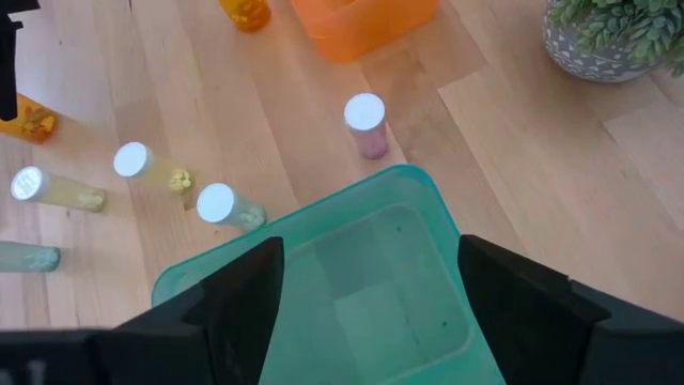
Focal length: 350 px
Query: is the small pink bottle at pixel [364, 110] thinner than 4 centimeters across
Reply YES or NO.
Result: YES
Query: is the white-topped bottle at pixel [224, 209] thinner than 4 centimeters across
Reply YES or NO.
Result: YES
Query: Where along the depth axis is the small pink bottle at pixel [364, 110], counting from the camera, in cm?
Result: 22.4 centimeters
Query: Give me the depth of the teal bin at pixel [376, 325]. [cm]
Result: 24.8 centimeters
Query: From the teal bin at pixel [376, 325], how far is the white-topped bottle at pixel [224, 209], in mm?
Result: 134 millimeters
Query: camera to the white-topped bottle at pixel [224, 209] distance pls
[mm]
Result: 222 millimeters
